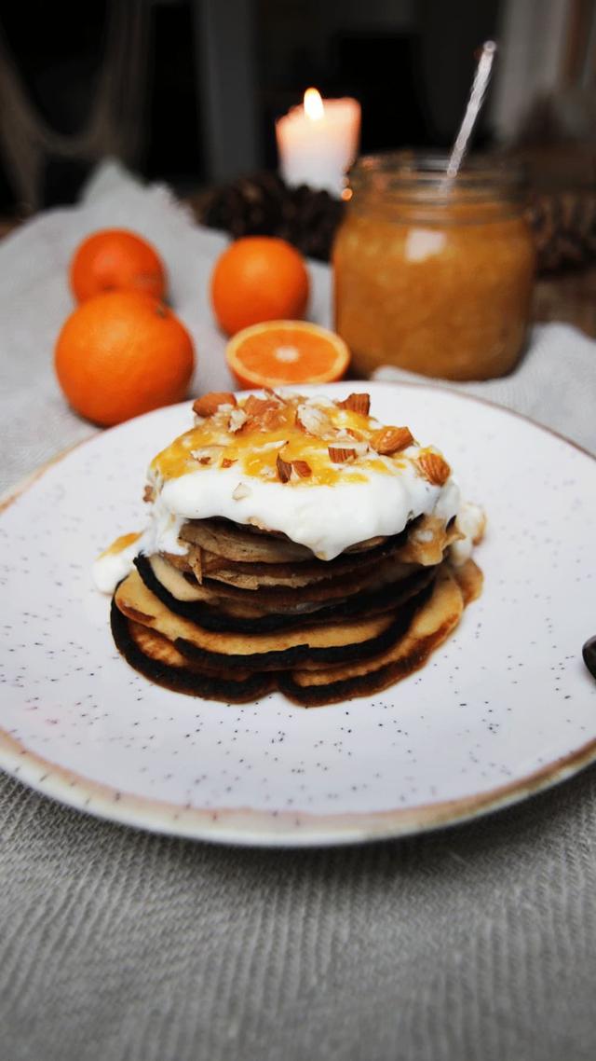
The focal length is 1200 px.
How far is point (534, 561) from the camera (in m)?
0.425
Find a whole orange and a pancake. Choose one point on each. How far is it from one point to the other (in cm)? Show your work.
Whole orange: at (122, 356), depth ≈ 53.5 cm
Pancake: at (292, 555), depth ≈ 38.1 cm
Difference across the image ≈ 11.5 cm
Depth difference = 53.5 − 38.1 = 15.4 cm
Distance = √(difference across the image² + depth difference²) = √(11.5² + 15.4²) = 19.2 cm
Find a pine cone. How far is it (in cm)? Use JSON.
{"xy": [276, 213], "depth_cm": 73.2}
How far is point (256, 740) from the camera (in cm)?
36.5
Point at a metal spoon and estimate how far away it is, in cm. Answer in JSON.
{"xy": [472, 107], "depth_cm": 55.2}
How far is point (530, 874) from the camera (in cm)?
35.4
